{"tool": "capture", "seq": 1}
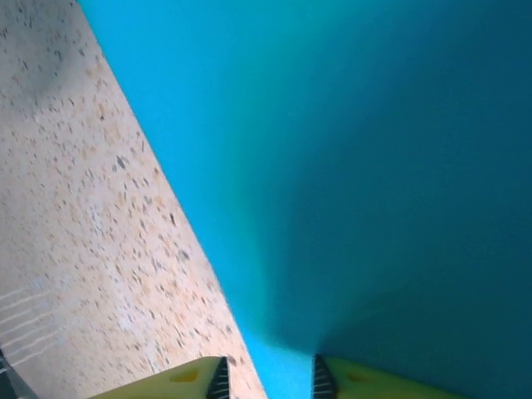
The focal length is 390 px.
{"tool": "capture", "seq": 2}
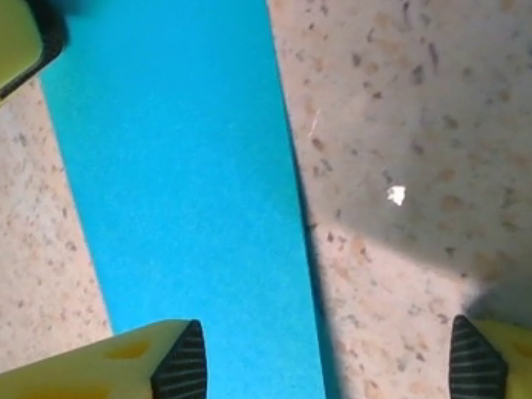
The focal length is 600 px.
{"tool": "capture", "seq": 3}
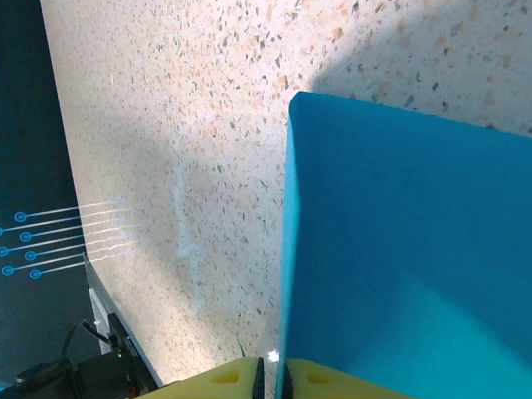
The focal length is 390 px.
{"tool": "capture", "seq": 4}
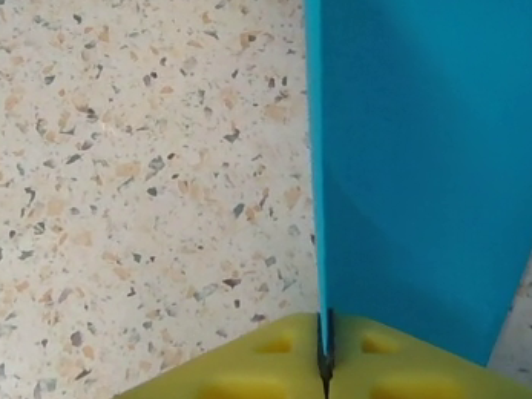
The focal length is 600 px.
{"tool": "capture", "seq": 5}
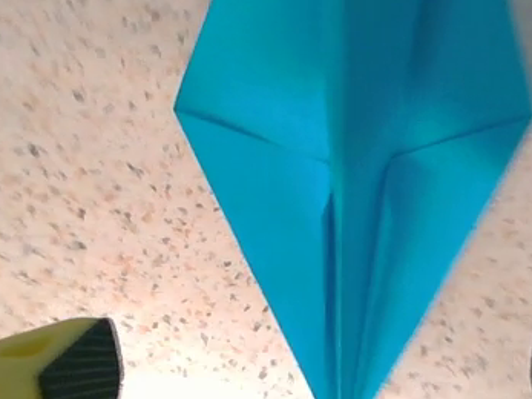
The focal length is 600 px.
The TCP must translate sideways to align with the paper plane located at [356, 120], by 0.9 centimetres right.
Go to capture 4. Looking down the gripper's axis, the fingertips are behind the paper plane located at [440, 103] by 5.6 centimetres.
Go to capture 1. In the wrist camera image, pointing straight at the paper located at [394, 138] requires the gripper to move up.
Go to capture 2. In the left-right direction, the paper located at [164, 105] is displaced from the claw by 3.6 centimetres left.
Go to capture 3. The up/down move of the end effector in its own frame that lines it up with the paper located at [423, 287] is 1.1 centimetres up.
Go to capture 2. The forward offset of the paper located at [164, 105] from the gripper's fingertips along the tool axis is 5.3 centimetres.
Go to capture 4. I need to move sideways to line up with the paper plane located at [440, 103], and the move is 2.6 centimetres right.
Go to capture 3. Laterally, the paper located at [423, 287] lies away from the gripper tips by 4.2 centimetres right.
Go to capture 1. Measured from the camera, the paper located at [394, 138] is 6.4 centimetres away.
